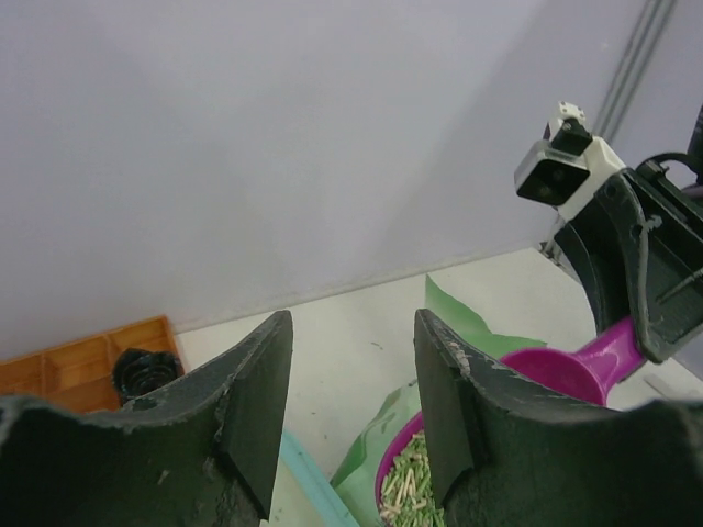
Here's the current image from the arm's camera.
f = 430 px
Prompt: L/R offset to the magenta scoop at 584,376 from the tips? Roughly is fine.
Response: 4 inches right to line up with the magenta scoop at 584,376.

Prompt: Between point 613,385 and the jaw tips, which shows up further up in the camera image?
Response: In the camera image, the jaw tips appear further up.

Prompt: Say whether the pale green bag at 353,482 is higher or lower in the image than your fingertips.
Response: In the image, the pale green bag at 353,482 appears lower than the fingertips.

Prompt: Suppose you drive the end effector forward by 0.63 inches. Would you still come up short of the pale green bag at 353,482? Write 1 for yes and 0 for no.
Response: 1

